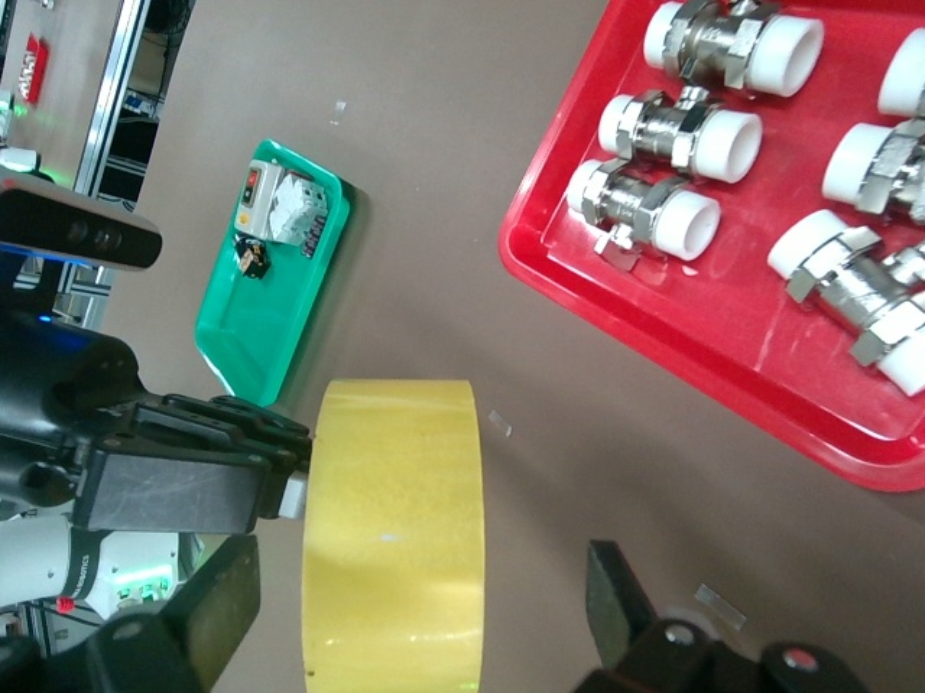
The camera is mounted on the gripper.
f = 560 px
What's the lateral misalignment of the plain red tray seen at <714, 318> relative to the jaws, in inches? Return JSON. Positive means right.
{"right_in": 7.0}
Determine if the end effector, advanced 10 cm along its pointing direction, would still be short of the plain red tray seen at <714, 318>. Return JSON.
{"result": true}
